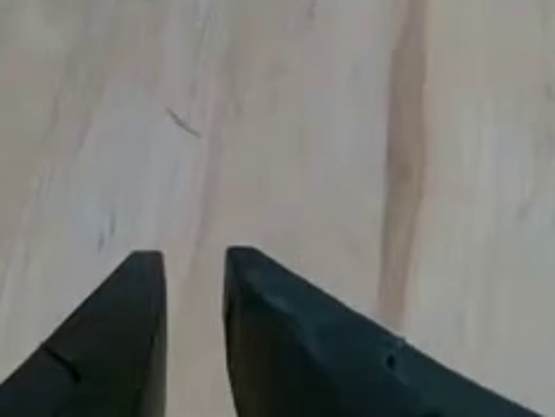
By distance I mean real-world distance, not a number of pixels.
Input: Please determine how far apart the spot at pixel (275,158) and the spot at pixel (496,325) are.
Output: About 66mm, straight-line.
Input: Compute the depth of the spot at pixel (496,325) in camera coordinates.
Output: Roughly 197mm.
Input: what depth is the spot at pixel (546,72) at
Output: It's 232mm away.
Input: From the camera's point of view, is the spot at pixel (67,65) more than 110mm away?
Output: yes
